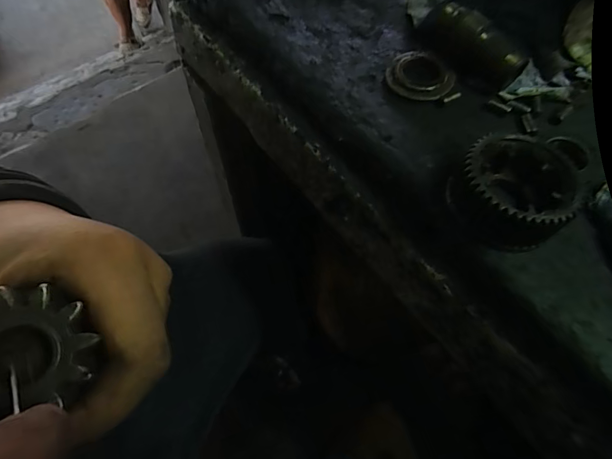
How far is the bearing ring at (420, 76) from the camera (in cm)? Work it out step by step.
Edges: (384, 76), (455, 76)
True size ≈ 5.2 cm
Apparent size = 455 − 384 = 71 px
Focal length ≈ 380 px
Depth = focal length × true size / apparent size = 380 × 5.2 / 71 = 27.8 cm
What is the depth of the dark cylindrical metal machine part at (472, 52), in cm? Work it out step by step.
Edges: (434, 7), (513, 81)
True size ≈ 7.7 cm
Apparent size = √((513 − 434)² + (81 − 7)²) = 108 px
Depth = focal length × true size / apparent size = 380 × 7.7 / 108 = 27.1 cm
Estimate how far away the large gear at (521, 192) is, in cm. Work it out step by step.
Edges: (445, 192), (580, 192)
True size ≈ 7.5 cm
Apparent size = 580 − 445 = 135 px
Depth = focal length × true size / apparent size = 380 × 7.5 / 135 = 21.1 cm
